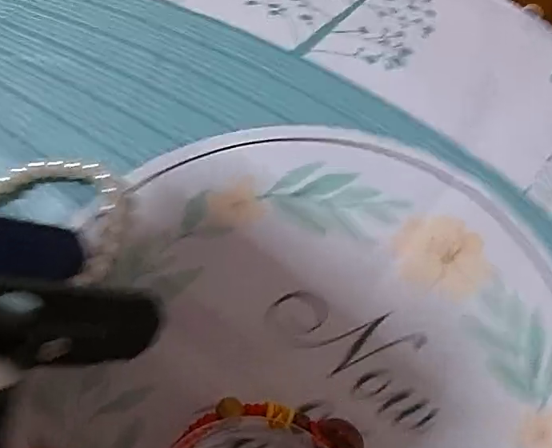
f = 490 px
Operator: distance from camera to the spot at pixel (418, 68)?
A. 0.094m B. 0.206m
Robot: B
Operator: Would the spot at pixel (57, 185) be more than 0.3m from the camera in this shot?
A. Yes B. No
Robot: B
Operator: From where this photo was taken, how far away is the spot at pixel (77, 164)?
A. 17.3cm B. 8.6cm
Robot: A
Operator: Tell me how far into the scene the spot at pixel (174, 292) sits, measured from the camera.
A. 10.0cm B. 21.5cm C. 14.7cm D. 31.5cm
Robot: C
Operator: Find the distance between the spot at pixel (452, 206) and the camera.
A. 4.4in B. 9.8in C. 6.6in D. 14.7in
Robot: C
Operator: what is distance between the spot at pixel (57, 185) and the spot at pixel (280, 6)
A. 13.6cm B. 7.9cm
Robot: A
